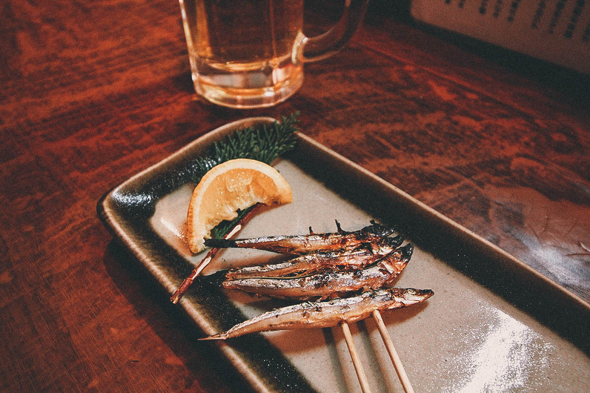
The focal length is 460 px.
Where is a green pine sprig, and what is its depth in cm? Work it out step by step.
Pixel: (251, 150)
Edge pixels: (211, 230), (298, 112)
Size in pixels = sqrt((298 - 211)^2 + (230 - 112)^2) = 147 px
True size ≈ 10.3 cm
Distance = focal length * true size / size in pixels = 460 * 10.3 / 147 = 32.2 cm
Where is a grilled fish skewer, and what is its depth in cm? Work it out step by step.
Pixel: (327, 311)
Edge pixels: (201, 339), (431, 292)
Size in pixels = sqrt((431 - 201)^2 + (339 - 292)^2) = 235 px
True size ≈ 11.6 cm
Distance = focal length * true size / size in pixels = 460 * 11.6 / 235 = 22.7 cm
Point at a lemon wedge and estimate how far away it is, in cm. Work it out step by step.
Pixel: (231, 195)
Edge pixels: (186, 222), (276, 170)
Size in pixels = sqrt((276 - 186)^2 + (222 - 170)^2) = 104 px
True size ≈ 6.5 cm
Distance = focal length * true size / size in pixels = 460 * 6.5 / 104 = 28.8 cm
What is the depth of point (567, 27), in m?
0.406
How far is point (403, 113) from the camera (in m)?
0.398
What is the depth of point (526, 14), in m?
0.422
